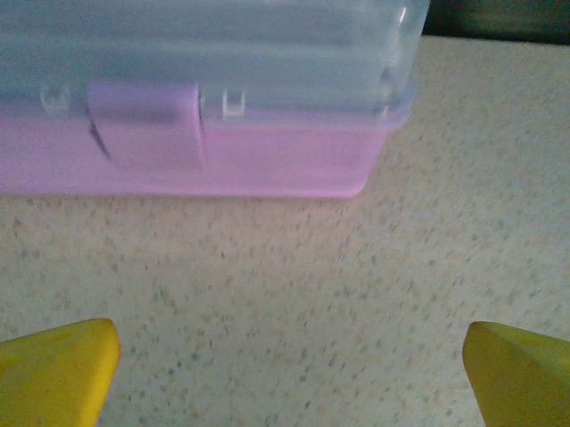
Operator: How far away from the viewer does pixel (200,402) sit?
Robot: About 0.155 m.
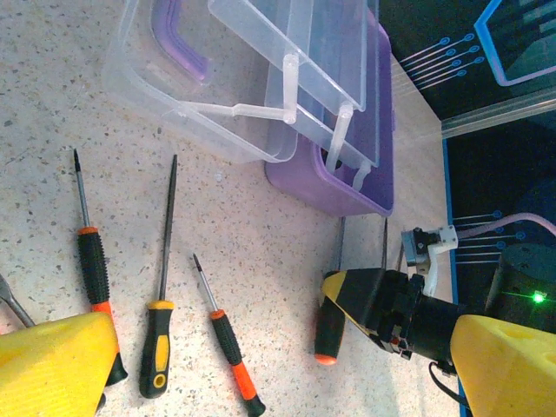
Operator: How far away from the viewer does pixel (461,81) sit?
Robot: About 0.763 m.
